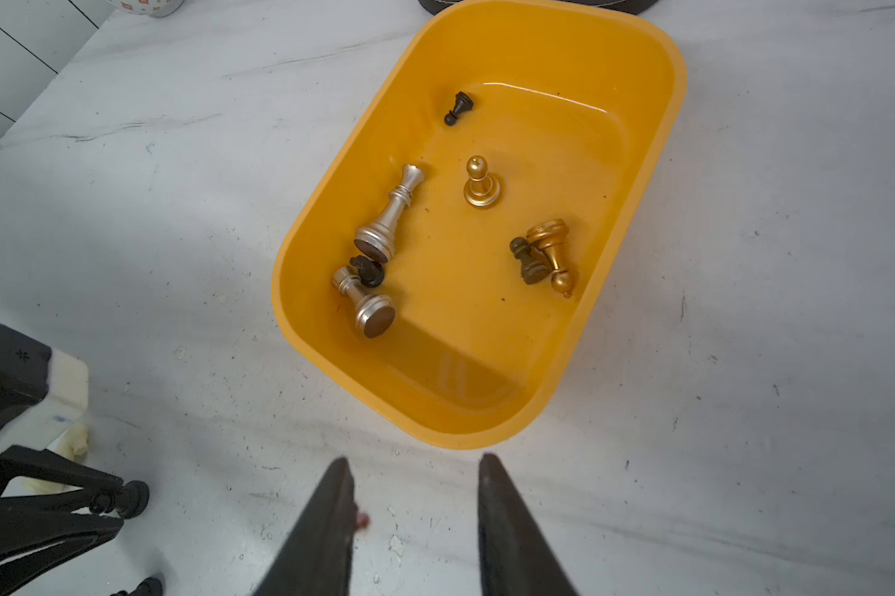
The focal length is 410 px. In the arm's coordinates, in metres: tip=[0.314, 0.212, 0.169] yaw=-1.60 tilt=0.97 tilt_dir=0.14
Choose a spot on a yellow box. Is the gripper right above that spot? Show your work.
Yellow box: pixel (482, 432)
Going straight down, the gripper lands at: (480, 481)
Offset right in the picture ≈ 0.008 m
Offset up in the picture ≈ 0.017 m
Picture right, in the arm's axes = (cos(yaw), sin(yaw)) = (cos(-1.60), sin(-1.60)) = (-0.029, -1.000)
Picture up, in the arm's axes = (-sin(yaw), cos(yaw)) = (1.000, -0.029)
Move = offset right × picture right + offset up × picture up = 0.008 × (-0.029, -1.000) + 0.017 × (1.000, -0.029) = (0.017, -0.008) m
Goal = tip + move = (0.314, 0.212) + (0.017, -0.008) = (0.331, 0.204) m
Distance to move = √(0.017² + (-0.008)²) = 0.019 m
Lined up (within 0.02 m)? 0.019 < 0.02, so yes
